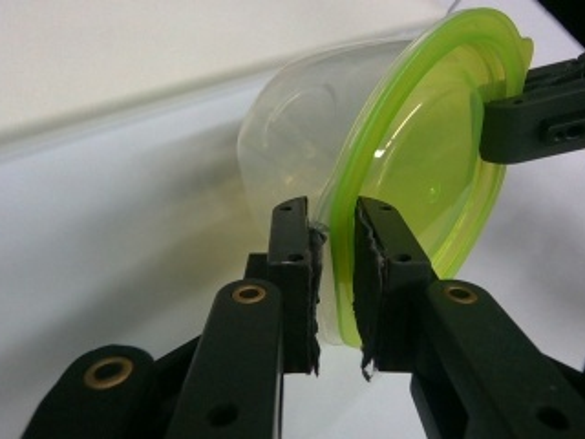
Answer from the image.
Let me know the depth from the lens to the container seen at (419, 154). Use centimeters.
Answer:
Looks like 13.7 centimeters.
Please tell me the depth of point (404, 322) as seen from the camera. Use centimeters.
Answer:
I'd say 7.9 centimeters.
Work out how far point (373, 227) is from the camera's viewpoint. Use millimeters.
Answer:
About 90 millimeters from the camera.
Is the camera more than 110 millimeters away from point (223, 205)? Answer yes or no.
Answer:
Yes.
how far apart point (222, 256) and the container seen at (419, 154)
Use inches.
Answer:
The distance is about 3.5 inches.
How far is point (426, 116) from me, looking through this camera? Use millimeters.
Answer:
I'd say 132 millimeters.
